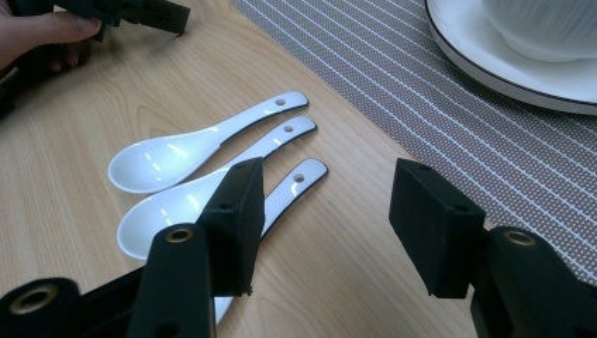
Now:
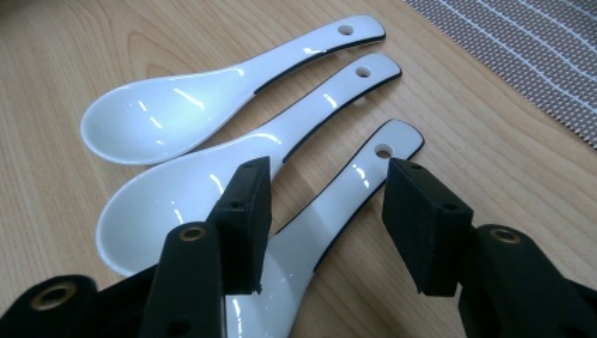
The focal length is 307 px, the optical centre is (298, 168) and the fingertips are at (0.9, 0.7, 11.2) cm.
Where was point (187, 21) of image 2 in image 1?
[179, 98]
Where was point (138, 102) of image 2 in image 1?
[145, 153]
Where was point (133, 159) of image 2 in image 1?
[140, 190]
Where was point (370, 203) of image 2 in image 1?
[292, 211]
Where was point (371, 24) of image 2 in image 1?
[298, 97]
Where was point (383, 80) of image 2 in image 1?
[303, 133]
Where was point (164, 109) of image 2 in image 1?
[161, 157]
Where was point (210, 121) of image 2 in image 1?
[191, 164]
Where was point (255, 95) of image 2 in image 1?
[221, 146]
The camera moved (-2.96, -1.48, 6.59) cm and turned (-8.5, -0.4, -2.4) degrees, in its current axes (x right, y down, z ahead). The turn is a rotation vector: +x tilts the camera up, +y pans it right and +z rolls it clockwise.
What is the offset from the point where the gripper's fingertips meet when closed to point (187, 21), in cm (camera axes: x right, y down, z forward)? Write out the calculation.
In image 1: (179, 98)
Lens distortion: small
Without the rotation = (179, 98) rotated by (8.5, 0.4, 2.4) degrees = (180, 43)
Disparity in y = 43 - 21 = 22 px
Pixels from centre = 43 - 168 = -125 px
Depth = (focal length * move down - pixels from centre * move ahead) / disparity = (307 * (-1.48) - (-125) * 6.59) / 22 = (-454.36 - (-823.75)) / 22 = 369.39 / 22 = 16.8 cm
Right of the camera = (x - centre x) * depth / focal length = (187 - 298) * 16.8 / 307 = -6.1 cm
Down from the camera = (y - centre y) * depth / focal length = (21 - 168) * 16.8 / 307 = -8.0 cm
Offset = (right, down, depth) - fingertips = (-6.1, -8.0, 16.8) - (0.9, 0.7, 11.2) = (-7.0, -8.7, 5.6) cm
Between the fingers? no
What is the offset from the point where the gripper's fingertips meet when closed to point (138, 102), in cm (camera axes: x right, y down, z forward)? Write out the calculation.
In image 1: (145, 153)
Lens distortion: small
Without the rotation = (145, 153) rotated by (8.5, 0.4, 2.4) degrees = (146, 100)
Disparity in x = 146 - 138 = 8 px, too small to triangulate
Estimated depth: about 13.0 cm
Right of the camera = (x - centre x) * depth / focal length = (138 - 298) * 13.0 / 307 = -6.8 cm
Down from the camera = (y - centre y) * depth / focal length = (102 - 168) * 13.0 / 307 = -2.8 cm
Offset = (right, down, depth) - fingertips = (-6.8, -2.8, 13.0) - (0.9, 0.7, 11.2) = (-7.7, -3.5, 1.8) cm
Between the fingers? no
